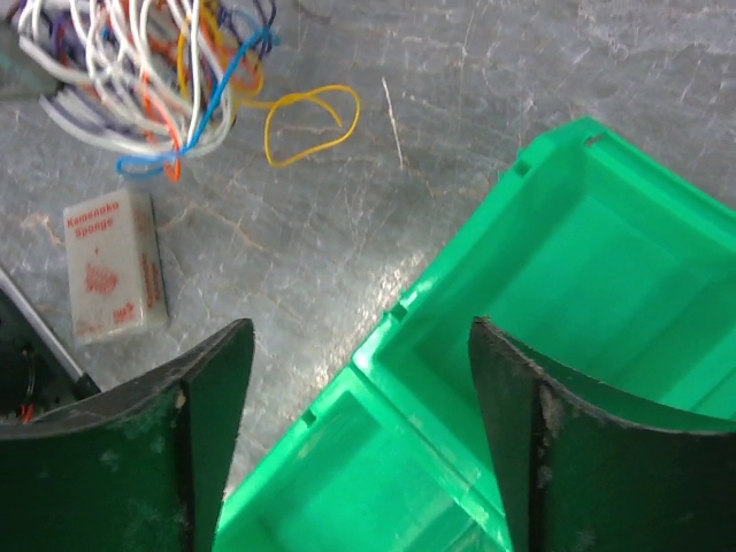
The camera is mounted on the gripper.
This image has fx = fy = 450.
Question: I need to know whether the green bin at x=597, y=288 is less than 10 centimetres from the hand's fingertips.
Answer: no

